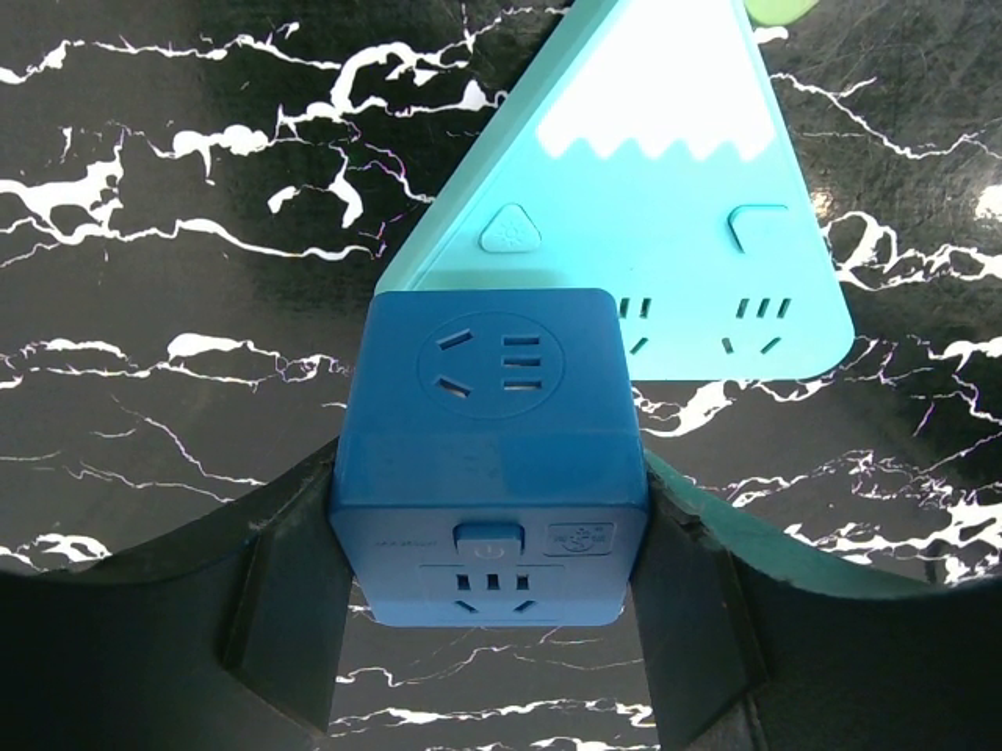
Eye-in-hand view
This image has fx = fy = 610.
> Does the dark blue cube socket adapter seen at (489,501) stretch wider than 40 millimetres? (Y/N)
Y
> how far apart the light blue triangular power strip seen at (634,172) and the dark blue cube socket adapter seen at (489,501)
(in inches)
~3.5 inches
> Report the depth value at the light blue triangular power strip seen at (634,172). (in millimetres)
~150 millimetres
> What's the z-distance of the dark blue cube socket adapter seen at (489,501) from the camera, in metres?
~0.111 metres
